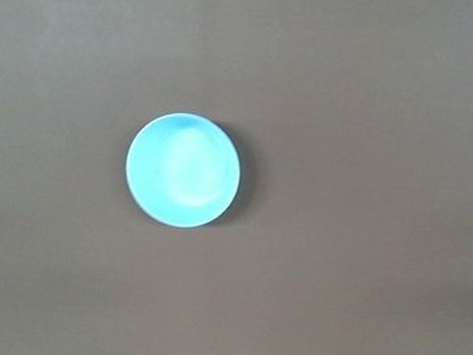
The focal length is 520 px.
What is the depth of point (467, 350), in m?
0.599
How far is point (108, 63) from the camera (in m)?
0.557
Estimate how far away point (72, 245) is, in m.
0.615
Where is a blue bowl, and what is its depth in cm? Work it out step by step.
Pixel: (181, 157)
Opposite edges: (126, 170), (239, 170)
Size in the image = 239 - 126 = 113 px
Physical size: about 12.1 cm
Distance from the camera = focal length * physical size / size in the image = 520 * 12.1 / 113 = 55.7 cm
